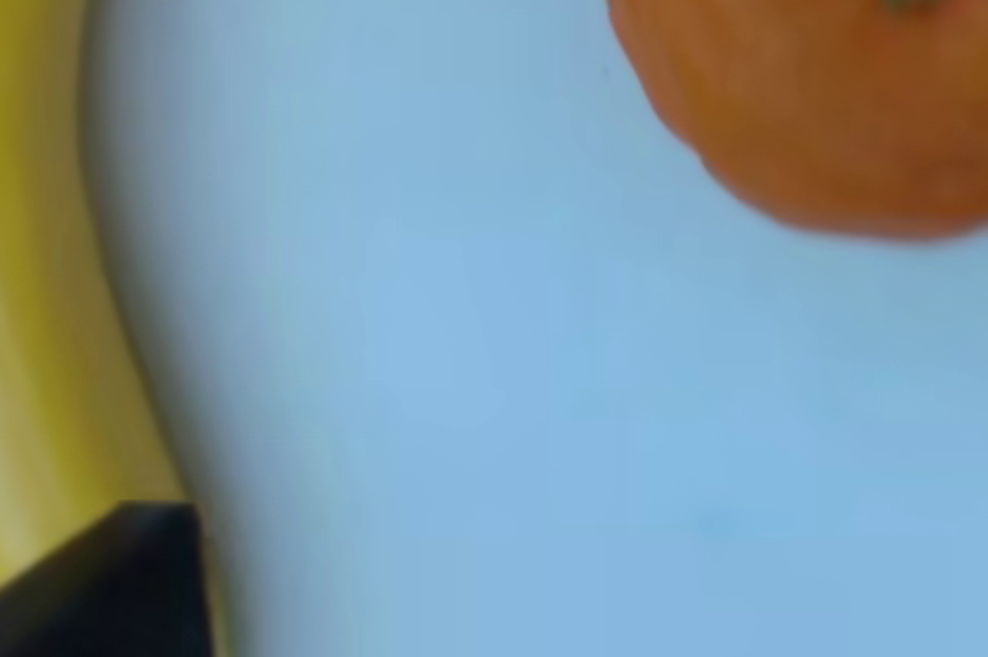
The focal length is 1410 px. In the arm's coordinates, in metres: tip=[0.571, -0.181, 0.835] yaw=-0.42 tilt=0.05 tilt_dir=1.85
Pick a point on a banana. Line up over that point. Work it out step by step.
Banana: pixel (43, 106)
Where the gripper would land: (745, 173)
Offset right in the picture ≈ -0.101 m
Offset up in the picture ≈ 0.014 m
Picture right, in the arm's axes = (cos(yaw), sin(yaw)) = (cos(-0.42), sin(-0.42)) = (0.913, -0.408)
Picture up, in the arm's axes = (-sin(yaw), cos(yaw)) = (0.408, 0.913)
Move = offset right × picture right + offset up × picture up = -0.101 × (0.913, -0.408) + 0.014 × (0.408, 0.913) = (-0.087, 0.054) m
Target = tip + move = (0.571, -0.181) + (-0.087, 0.054) = (0.484, -0.127) m
Distance to move = √((-0.087)² + 0.054²) = 0.102 m
Lined up to begin with (within 0.02 m)? 0.102 ≥ 0.02, so no
